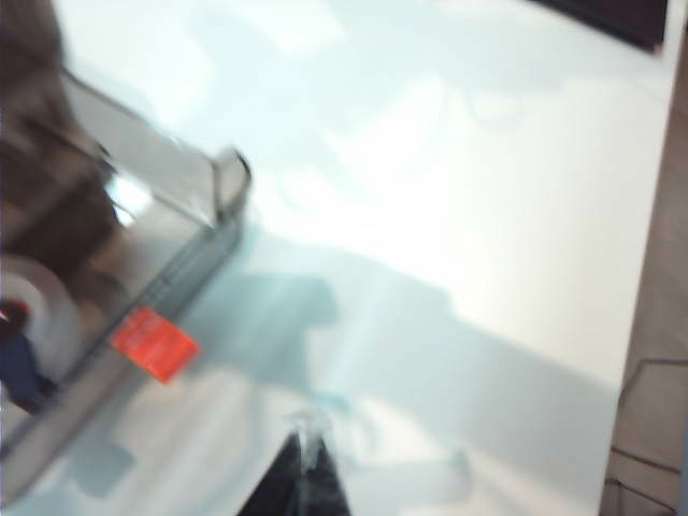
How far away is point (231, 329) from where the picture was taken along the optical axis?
239mm

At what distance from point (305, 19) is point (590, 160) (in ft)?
0.767

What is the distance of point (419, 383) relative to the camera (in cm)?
24.5

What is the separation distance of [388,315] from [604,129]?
244 mm

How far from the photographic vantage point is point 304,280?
260 millimetres

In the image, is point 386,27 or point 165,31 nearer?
point 165,31

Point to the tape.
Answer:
[37, 307]

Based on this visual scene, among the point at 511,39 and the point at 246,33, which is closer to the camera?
the point at 246,33

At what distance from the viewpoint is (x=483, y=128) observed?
0.348 metres

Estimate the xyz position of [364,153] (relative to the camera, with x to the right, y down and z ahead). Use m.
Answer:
(0.008, -0.068, 0.314)

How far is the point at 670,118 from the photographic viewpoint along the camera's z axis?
433 millimetres

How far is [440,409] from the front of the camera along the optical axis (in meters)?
0.241

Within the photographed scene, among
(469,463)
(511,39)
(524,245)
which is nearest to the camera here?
(469,463)

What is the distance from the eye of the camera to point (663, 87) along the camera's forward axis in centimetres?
42.0

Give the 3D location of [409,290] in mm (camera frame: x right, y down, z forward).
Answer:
(31, 17, 270)

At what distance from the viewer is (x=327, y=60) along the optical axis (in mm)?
350

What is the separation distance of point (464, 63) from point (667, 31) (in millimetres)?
239

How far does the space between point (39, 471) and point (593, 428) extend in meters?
0.256
